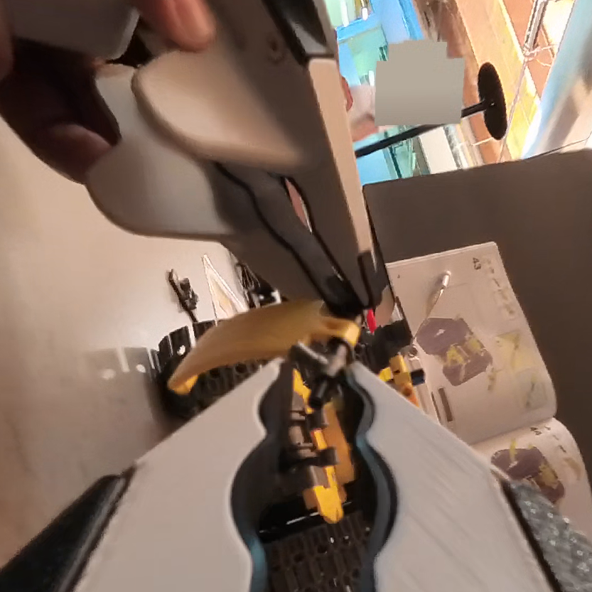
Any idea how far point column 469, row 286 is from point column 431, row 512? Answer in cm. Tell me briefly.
Approximately 51.0 centimetres.
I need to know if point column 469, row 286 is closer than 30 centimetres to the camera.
no
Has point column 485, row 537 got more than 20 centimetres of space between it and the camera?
no
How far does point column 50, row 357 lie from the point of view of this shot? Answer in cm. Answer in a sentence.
The camera is 20.4 centimetres from point column 50, row 357.
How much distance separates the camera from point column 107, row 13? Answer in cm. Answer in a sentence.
It's roughly 16.2 centimetres from the lens.
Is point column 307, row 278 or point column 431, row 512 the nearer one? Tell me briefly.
Point column 431, row 512, it seems.
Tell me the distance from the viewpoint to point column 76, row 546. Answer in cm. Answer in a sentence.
I'd estimate 7.7 centimetres.
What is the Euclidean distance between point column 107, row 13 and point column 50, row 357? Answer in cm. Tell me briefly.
Somewhere around 10.7 centimetres.
